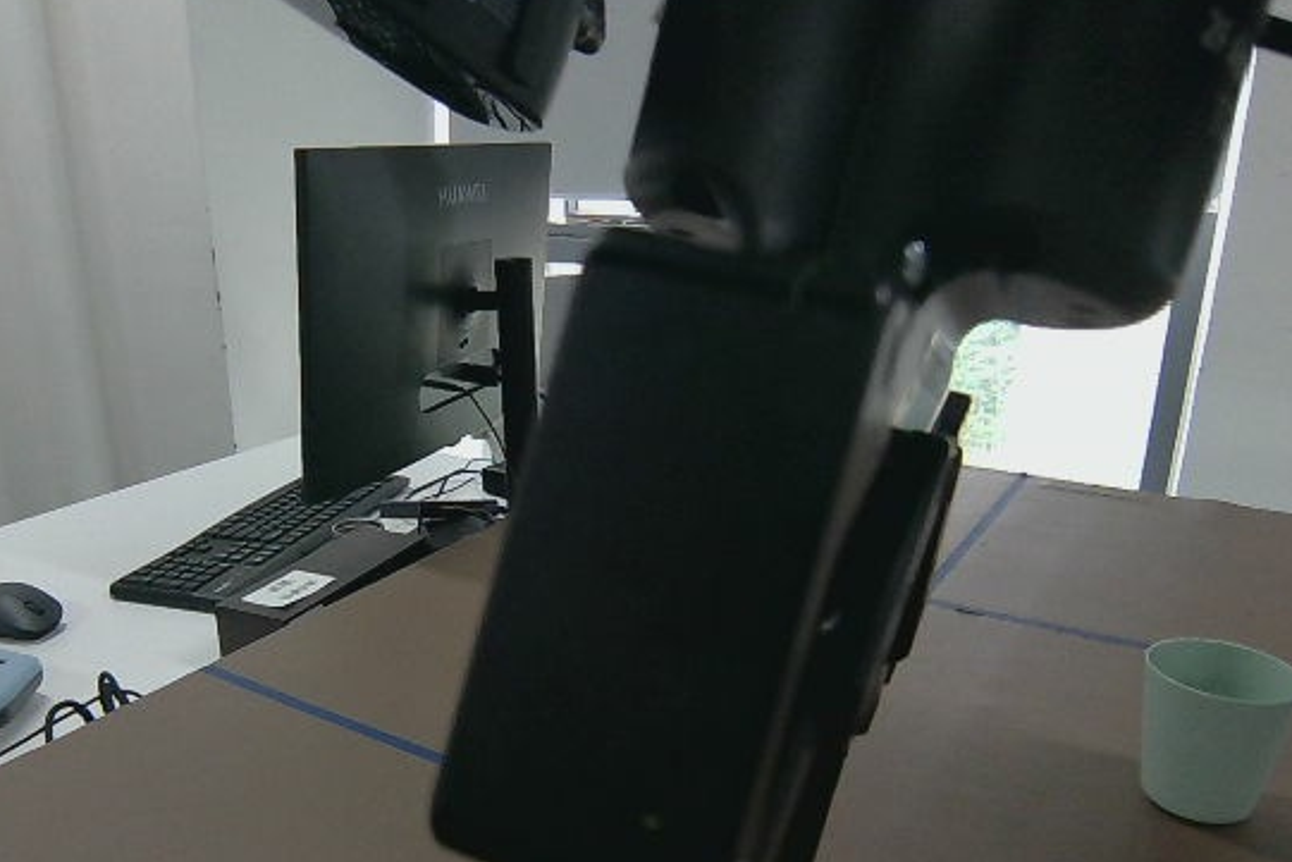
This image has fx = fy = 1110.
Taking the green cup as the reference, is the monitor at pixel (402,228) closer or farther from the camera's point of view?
farther

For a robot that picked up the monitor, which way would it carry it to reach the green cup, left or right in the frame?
right

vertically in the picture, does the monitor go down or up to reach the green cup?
down

